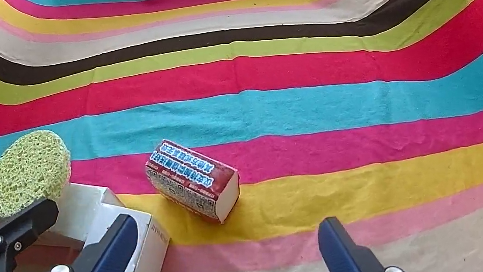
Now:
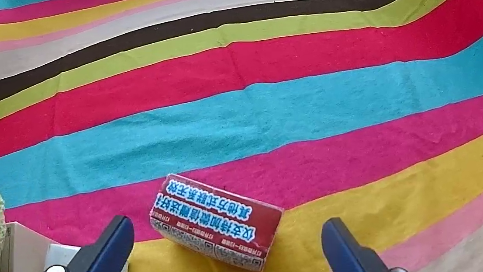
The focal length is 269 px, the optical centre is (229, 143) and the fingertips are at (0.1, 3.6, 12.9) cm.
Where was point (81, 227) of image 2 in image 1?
[96, 181]
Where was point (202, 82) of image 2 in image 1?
[207, 85]
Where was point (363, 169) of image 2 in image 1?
[322, 161]
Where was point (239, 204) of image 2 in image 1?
[206, 162]
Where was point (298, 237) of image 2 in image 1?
[257, 204]
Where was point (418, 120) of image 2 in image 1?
[385, 130]
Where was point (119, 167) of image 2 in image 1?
[133, 141]
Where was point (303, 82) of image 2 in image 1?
[288, 92]
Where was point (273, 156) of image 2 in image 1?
[249, 144]
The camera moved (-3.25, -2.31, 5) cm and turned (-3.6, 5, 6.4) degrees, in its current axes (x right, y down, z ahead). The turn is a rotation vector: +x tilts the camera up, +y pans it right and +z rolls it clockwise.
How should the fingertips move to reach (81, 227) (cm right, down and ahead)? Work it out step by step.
Match in image 1: (96, 181)
Lens distortion: too large to triangulate
Depth by eye ≈ 15.8 cm
Right of the camera ≈ -10.1 cm
Down from the camera ≈ 5.7 cm
Offset = (right, down, depth) − fingertips = (-10.1, 5.7, 15.8) − (0.1, 3.6, 12.9) = (-10.2, 2.1, 2.9) cm
Between the fingers? no
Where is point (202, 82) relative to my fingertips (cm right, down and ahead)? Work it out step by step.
Match in image 1: (207, 85)
Lens distortion: small
With the camera's turn undone = (207, 85) rotated by (3.6, -5, -6.4) degrees = (175, 70)
Parallax in x = 175 − 202 = -27 px
Pixels from centre = 175 − 229 = -54 px
Depth = (focal length × move right − pixels from centre × move ahead) / parallax = (269 × (-3.25) − (-54) × 5) / (-27) = (-874.25 − (-270)) / (-27) = -604.25 / (-27) = 22.4 cm
Right of the camera = (x − centre x) × depth / focal length = (202 − 229) × 22.4 / 269 = -2.2 cm
Down from the camera = (y − centre y) × depth / focal length = (82 − 143) × 22.4 / 269 = -5.1 cm
Offset = (right, down, depth) − fingertips = (-2.2, -5.1, 22.4) − (0.1, 3.6, 12.9) = (-2.3, -8.7, 9.5) cm
Between the fingers? no
